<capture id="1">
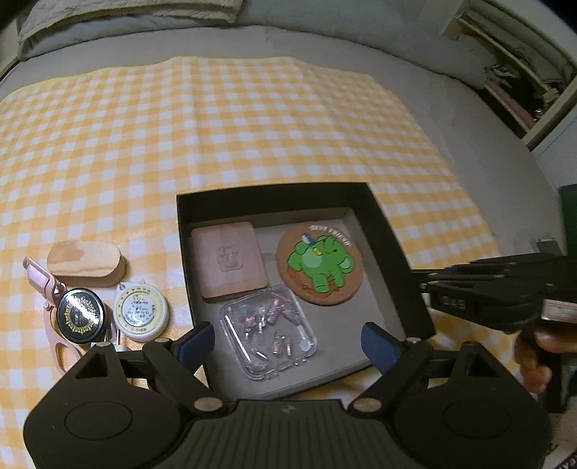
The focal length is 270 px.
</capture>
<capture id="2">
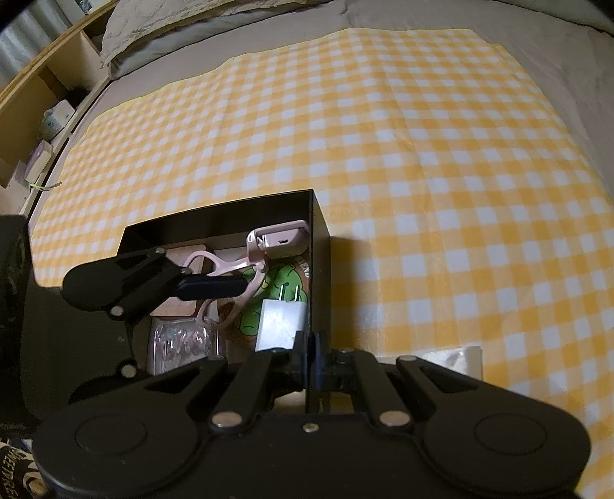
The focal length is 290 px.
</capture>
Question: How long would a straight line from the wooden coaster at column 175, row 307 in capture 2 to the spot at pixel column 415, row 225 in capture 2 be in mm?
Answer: roughly 235 mm

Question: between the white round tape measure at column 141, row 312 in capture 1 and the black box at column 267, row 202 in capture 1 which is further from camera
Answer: Looks like the black box.

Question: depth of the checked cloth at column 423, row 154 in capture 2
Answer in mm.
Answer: That's 272 mm.

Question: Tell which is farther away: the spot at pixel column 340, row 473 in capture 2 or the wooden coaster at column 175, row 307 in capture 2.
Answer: It's the wooden coaster at column 175, row 307 in capture 2.

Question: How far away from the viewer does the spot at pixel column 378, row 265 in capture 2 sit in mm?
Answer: 237 mm, roughly.

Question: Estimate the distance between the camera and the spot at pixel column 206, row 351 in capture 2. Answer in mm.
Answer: The spot at pixel column 206, row 351 in capture 2 sits about 233 mm away.

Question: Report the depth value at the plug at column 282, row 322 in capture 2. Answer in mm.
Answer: It's roughly 202 mm from the lens.

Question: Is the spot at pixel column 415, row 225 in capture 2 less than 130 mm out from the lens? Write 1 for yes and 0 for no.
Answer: 0

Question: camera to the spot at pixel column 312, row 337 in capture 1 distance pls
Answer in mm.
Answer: About 253 mm from the camera.

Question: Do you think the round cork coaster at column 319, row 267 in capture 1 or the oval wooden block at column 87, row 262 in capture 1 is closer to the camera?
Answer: I'd say the oval wooden block.

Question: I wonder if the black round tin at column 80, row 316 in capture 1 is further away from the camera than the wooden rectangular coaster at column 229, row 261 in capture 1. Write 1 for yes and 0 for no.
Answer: 0

